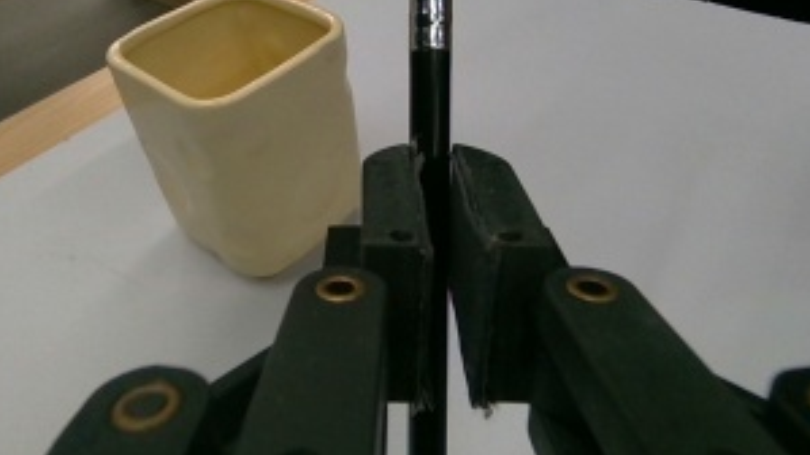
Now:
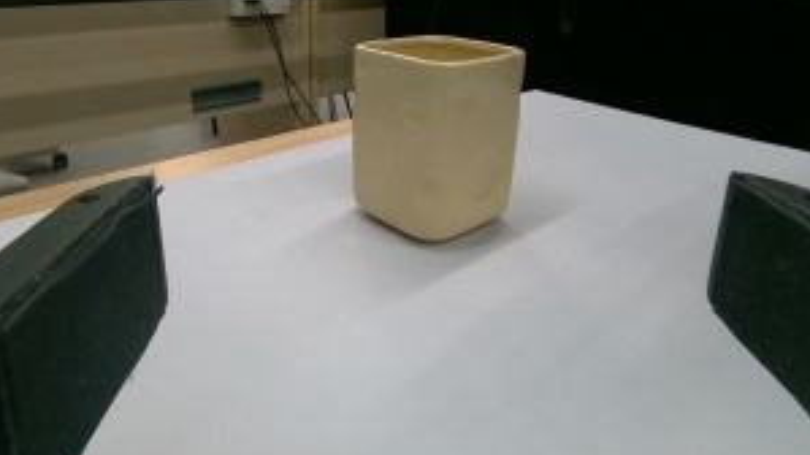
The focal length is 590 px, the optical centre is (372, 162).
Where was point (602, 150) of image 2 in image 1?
[494, 43]
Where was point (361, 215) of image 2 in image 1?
[188, 239]
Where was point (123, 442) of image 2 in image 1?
out of view
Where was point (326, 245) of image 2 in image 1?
[142, 298]
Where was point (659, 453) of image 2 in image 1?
out of view
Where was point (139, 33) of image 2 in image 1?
out of view
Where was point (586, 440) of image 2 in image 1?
out of view
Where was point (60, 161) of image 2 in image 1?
out of view
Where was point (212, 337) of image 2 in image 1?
out of view
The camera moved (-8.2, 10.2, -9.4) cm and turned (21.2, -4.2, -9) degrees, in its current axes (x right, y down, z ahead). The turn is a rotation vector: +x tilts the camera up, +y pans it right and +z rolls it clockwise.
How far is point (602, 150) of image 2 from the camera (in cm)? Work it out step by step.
In image 1: (494, 43)
Lens distortion: small
Corrected for the turn = (494, 43) rotated by (-21.2, 4.2, 9) degrees = (540, 288)
Parallax in y = 288 - 150 = 138 px
Pixels from centre = 288 - 162 = 126 px
Depth = (focal length * move down - pixels from centre * move ahead) / parallax = (590 * 10.2 - 126 * (-9.4)) / 138 = (6018 - (-1184.4)) / 138 = 7202.4 / 138 = 52.2 cm
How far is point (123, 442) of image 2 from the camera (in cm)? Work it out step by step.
In image 1: out of view, so can't triangulate
Depth by eye ~ 20.6 cm
